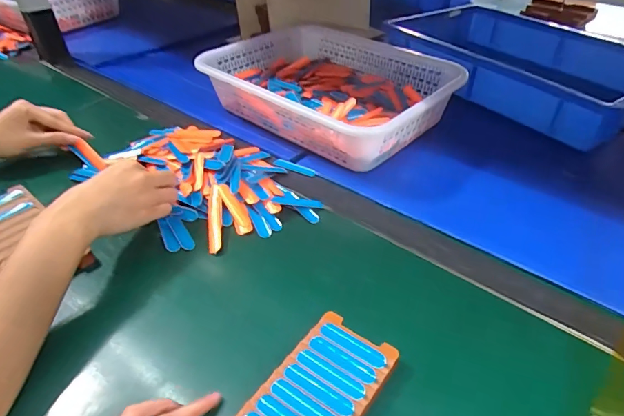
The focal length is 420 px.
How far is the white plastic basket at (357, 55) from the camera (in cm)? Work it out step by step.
Opposite edges: (195, 57), (436, 124)
Real size ≈ 39.0 cm
Size in the image = sqrt((436 - 195)^2 + (124 - 57)^2) = 250 px
Depth = focal length * real size / size in the image = 420 * 39.0 / 250 = 65.5 cm
